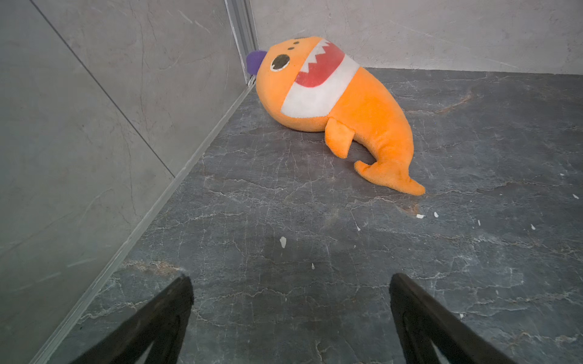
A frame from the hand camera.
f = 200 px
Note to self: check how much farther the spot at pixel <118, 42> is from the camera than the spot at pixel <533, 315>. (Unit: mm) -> About 88 mm further away.
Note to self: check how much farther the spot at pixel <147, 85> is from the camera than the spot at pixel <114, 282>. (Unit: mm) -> About 74 mm further away.
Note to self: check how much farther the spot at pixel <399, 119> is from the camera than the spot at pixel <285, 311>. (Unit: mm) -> About 54 mm further away.
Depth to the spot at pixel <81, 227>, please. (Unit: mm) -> The depth is 219 mm.
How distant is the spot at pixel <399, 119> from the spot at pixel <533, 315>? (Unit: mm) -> Roughly 171 mm.
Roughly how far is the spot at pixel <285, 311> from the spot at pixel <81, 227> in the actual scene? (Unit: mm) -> Just about 233 mm.
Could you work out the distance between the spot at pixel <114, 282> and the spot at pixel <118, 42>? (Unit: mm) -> They're about 238 mm apart.
